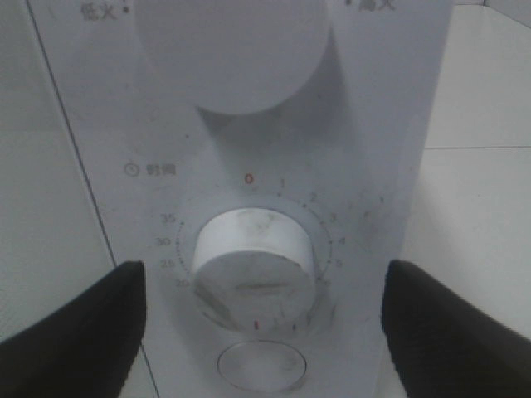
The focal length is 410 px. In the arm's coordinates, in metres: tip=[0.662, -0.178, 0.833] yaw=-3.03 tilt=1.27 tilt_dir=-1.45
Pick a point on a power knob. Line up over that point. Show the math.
Power knob: pixel (232, 49)
Spot straight below the gripper: (266, 290)
Offset right in the image: about -0.006 m
Offset up in the image: about 0.007 m
Image right, in the arm's axes = (cos(yaw), sin(yaw)) = (cos(-3.03), sin(-3.03)) = (-0.994, -0.111)
Image up, in the arm's axes = (-sin(yaw), cos(yaw)) = (0.111, -0.994)
Move = offset right * image right + offset up * image up = -0.006 * (-0.994, -0.111) + 0.007 * (0.111, -0.994) = (0.007, -0.006) m
Goal = tip + move = (0.662, -0.178) + (0.007, -0.006) = (0.669, -0.184) m
Length of the move = sqrt(0.007^2 + (-0.006)^2) = 0.009 m
Already lined up (within 0.02 m)? 0.009 < 0.02, so yes
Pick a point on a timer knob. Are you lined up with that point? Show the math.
Timer knob: pixel (254, 252)
Spot straight below the gripper: (266, 290)
Offset right in the image: about -0.004 m
Offset up in the image: about 0.002 m
Image right, in the arm's axes = (cos(yaw), sin(yaw)) = (cos(-3.03), sin(-3.03)) = (-0.994, -0.111)
Image up, in the arm's axes = (-sin(yaw), cos(yaw)) = (0.111, -0.994)
Move = offset right * image right + offset up * image up = -0.004 * (-0.994, -0.111) + 0.002 * (0.111, -0.994) = (0.004, -0.002) m
Goal = tip + move = (0.662, -0.178) + (0.004, -0.002) = (0.666, -0.180) m
Length of the move = sqrt(0.004^2 + (-0.002)^2) = 0.004 m
Lined up (within 0.02 m)? 0.004 < 0.02, so yes
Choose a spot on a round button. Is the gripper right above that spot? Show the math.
Round button: pixel (260, 364)
Spot straight below the gripper: (266, 290)
Offset right in the image: about -0.003 m
Offset up in the image: about 0.012 m (as if seen from straight overhead; perspective puts the point's pixel below the landing spot)
Image right, in the arm's axes = (cos(yaw), sin(yaw)) = (cos(-3.03), sin(-3.03)) = (-0.994, -0.111)
Image up, in the arm's axes = (-sin(yaw), cos(yaw)) = (0.111, -0.994)
Move = offset right * image right + offset up * image up = -0.003 * (-0.994, -0.111) + 0.012 * (0.111, -0.994) = (0.004, -0.012) m
Goal = tip + move = (0.662, -0.178) + (0.004, -0.012) = (0.666, -0.190) m
Length of the move = sqrt(0.004^2 + (-0.012)^2) = 0.013 m
Lined up (within 0.02 m)? 0.013 < 0.02, so yes
